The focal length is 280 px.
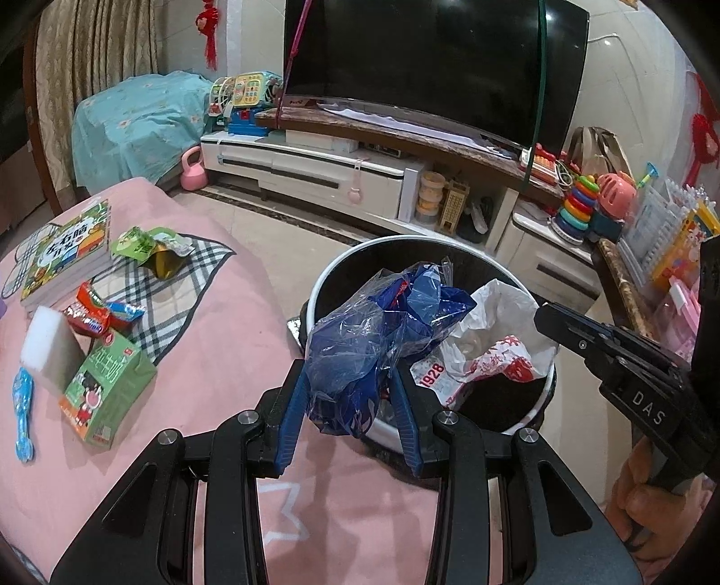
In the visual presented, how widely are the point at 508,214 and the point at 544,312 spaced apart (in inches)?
34.60

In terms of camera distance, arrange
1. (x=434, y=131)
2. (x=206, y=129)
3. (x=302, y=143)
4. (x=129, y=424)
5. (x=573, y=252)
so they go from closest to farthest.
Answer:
(x=129, y=424) < (x=573, y=252) < (x=434, y=131) < (x=302, y=143) < (x=206, y=129)

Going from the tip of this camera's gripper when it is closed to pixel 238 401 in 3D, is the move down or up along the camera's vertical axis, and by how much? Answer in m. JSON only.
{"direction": "down", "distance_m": 0.036}

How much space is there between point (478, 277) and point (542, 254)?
74.5 cm

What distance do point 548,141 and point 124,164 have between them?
1.825 m

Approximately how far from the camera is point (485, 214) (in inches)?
40.44

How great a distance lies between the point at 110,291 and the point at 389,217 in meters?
0.951

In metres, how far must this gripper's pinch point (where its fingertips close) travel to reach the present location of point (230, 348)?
0.108

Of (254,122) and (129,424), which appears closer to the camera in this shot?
(129,424)

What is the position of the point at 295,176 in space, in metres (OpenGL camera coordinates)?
(-0.218, 0.506, -1.094)

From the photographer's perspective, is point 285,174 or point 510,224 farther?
point 285,174

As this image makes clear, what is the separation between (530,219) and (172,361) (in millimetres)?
1015

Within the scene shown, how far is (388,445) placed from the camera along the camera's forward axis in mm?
145

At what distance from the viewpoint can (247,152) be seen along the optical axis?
113.0 cm

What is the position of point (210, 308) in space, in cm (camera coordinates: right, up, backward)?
(-11.6, -1.1, -21.7)

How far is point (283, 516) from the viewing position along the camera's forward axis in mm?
119

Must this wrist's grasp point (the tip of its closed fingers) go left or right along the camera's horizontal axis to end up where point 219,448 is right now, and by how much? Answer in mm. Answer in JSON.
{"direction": "left", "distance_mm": 34}

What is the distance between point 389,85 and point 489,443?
1165 millimetres

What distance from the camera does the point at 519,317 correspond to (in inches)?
6.19

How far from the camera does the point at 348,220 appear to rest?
1.143 m

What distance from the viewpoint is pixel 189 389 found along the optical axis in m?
0.168

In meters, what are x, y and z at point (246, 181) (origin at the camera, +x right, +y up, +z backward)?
(-0.523, 0.598, -1.304)

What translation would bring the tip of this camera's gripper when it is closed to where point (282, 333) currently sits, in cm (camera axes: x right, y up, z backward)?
(-4.9, 0.5, -8.1)

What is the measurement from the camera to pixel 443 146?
2.539 ft

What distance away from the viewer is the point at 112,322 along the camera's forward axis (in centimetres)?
16.1

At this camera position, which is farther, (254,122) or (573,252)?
(254,122)

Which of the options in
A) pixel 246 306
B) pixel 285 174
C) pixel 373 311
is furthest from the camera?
pixel 285 174
